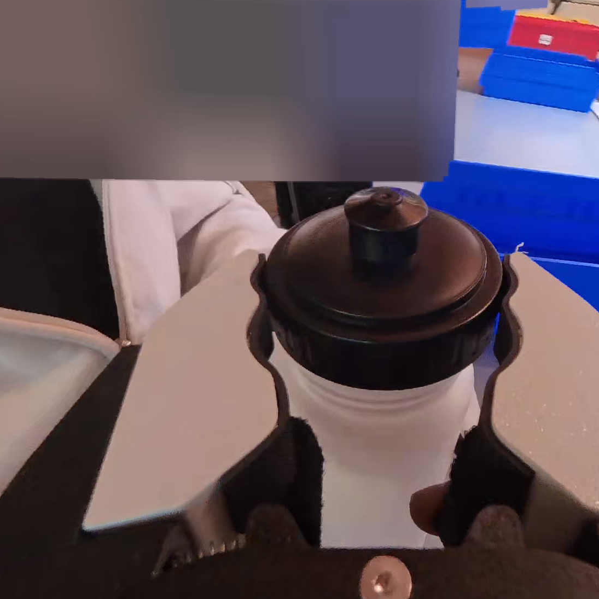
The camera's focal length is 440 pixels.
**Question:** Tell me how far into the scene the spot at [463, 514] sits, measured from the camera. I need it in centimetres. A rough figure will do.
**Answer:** 15

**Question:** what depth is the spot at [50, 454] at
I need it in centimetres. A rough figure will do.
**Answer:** 8

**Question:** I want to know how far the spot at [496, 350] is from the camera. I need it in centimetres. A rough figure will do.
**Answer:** 10

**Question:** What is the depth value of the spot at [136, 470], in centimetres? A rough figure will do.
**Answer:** 7

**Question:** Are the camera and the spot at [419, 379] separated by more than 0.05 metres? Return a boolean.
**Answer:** true

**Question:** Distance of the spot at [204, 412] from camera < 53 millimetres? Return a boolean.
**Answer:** false

